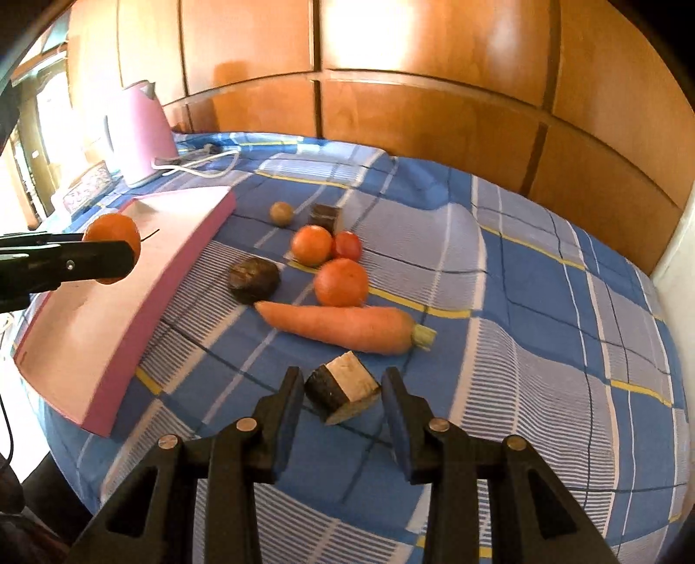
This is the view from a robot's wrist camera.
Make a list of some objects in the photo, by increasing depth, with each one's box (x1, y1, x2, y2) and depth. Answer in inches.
- orange carrot: [255, 301, 436, 355], 6.2 in
- dark brown avocado: [228, 256, 280, 305], 7.6 in
- red tomato: [331, 231, 362, 262], 8.7 in

